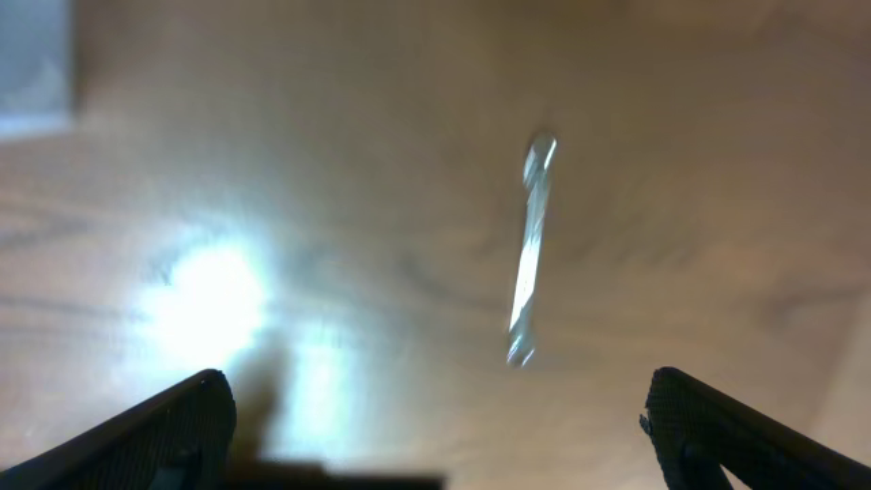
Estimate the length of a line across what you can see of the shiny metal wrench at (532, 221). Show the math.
Real size ≈ 18.0 cm
Edge pixels: (517, 365), (542, 134)
Size in pixels = √((542 − 517)² + (365 − 134)²) = 232 px
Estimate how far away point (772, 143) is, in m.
0.325
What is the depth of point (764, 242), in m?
0.348
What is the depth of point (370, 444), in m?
0.361
